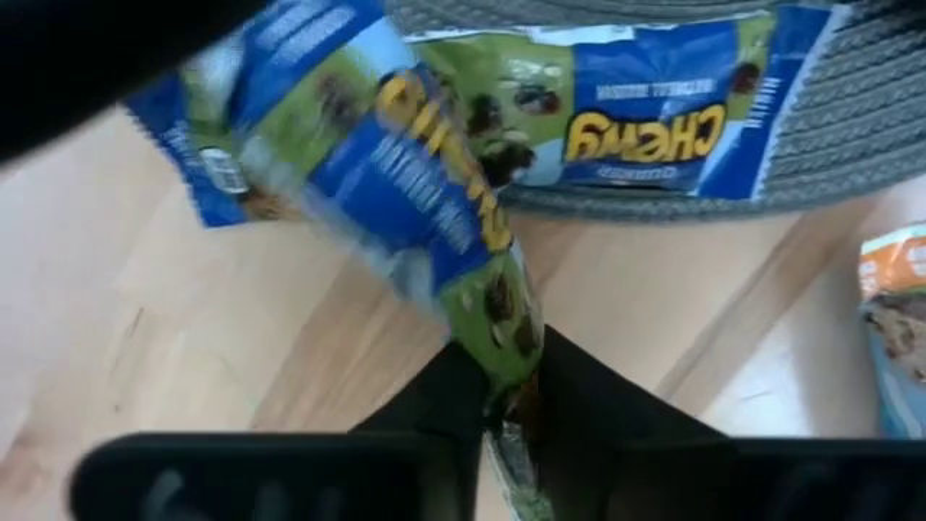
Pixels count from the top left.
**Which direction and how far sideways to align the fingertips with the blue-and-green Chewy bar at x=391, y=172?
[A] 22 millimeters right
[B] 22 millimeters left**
[B] 22 millimeters left

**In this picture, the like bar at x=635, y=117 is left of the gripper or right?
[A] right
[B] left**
[A] right

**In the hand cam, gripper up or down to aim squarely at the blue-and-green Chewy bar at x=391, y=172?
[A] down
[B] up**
[B] up

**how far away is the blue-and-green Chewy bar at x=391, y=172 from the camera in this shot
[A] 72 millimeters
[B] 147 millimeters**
[A] 72 millimeters

